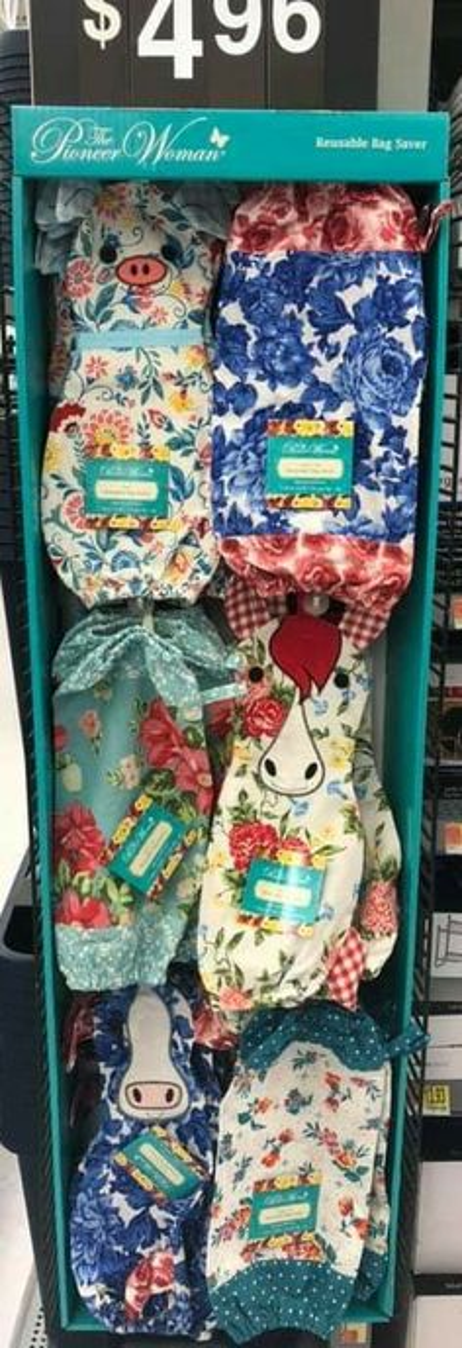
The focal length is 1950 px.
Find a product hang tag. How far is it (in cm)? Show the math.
Pixel: (149, 845)
Edges: (132, 886), (165, 810)
Span in the image = sqrt((165 - 132)^2 + (886 - 810)^2) = 83 px
True span: about 7.9 cm
Depth = focal length * true span / span in the image = 1950 * 7.9 / 83 = 185.6 cm
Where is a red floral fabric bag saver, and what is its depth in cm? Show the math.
Pixel: (320, 392)
Edges: (316, 588), (327, 185)
Span in the image = sqrt((327 - 316)^2 + (588 - 185)^2) = 403 px
True span: about 35.7 cm
Depth = focal length * true span / span in the image = 1950 * 35.7 / 403 = 172.7 cm
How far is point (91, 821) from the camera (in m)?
1.843
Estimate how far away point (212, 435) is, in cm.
174.3
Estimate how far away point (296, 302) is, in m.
1.721
